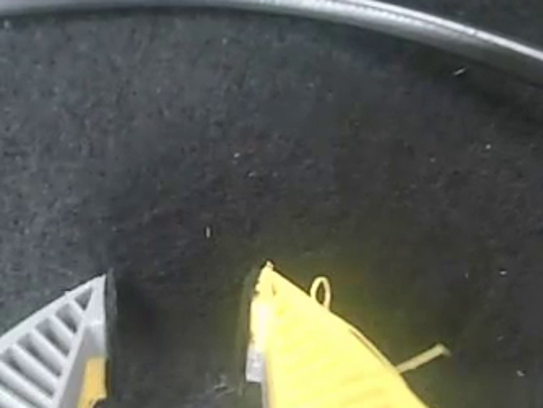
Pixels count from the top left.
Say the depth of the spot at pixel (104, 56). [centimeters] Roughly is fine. roughly 11 centimeters
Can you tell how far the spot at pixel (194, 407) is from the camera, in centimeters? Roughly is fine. roughly 13 centimeters
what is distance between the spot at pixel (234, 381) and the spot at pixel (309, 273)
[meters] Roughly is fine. roughly 0.02 meters
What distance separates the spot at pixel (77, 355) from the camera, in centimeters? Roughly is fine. roughly 10 centimeters
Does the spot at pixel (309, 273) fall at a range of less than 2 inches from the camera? no
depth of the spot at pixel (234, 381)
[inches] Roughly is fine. roughly 5 inches
